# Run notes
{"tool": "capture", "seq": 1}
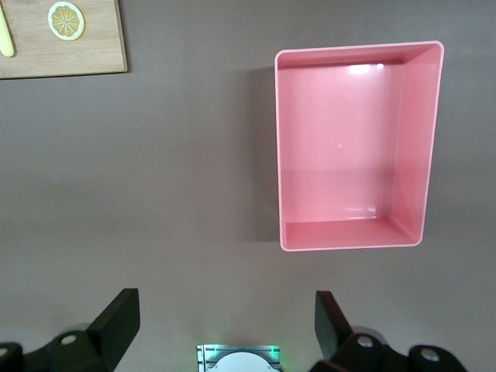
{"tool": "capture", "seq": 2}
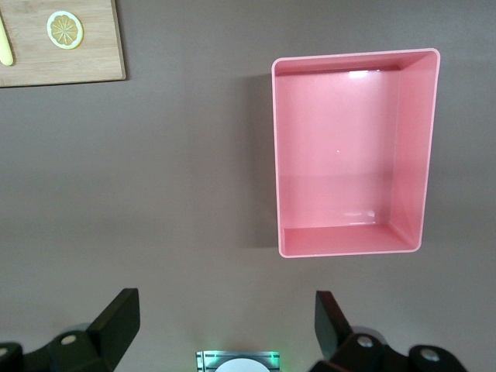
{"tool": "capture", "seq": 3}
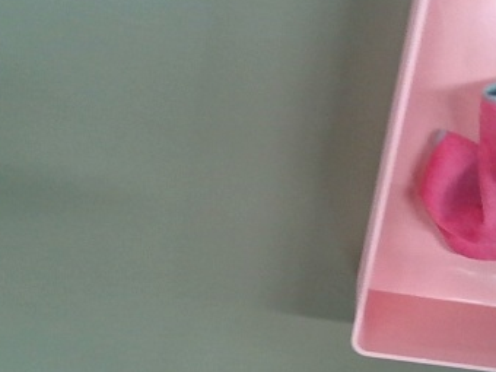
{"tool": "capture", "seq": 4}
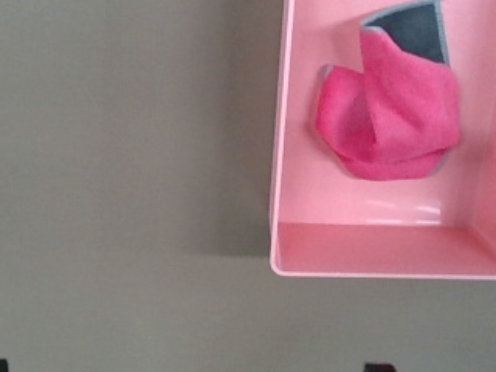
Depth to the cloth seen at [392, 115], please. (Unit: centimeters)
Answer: about 55.0 centimeters
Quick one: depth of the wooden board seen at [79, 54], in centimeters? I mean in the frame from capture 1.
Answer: about 51.6 centimeters
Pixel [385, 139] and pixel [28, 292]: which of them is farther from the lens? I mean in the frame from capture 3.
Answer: pixel [28, 292]
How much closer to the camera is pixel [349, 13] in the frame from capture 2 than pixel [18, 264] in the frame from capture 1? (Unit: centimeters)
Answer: 15.2 centimeters
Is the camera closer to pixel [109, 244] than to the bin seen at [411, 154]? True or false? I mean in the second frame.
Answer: false
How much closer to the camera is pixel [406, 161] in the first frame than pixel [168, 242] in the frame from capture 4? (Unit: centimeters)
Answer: 10.1 centimeters
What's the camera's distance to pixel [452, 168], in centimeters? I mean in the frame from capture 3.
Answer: about 47.8 centimeters
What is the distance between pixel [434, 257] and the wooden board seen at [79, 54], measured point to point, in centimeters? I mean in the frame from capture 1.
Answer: about 78.6 centimeters
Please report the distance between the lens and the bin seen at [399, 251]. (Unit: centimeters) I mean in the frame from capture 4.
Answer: about 59.4 centimeters
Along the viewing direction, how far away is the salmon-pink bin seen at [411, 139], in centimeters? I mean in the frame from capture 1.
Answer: about 51.3 centimeters
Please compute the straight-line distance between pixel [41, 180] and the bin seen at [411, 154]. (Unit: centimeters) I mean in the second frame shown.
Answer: about 69.8 centimeters
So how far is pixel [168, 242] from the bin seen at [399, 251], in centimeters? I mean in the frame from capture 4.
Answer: about 23.5 centimeters
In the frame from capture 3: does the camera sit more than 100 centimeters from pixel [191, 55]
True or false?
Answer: false
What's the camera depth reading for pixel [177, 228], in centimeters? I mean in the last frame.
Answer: about 63.0 centimeters
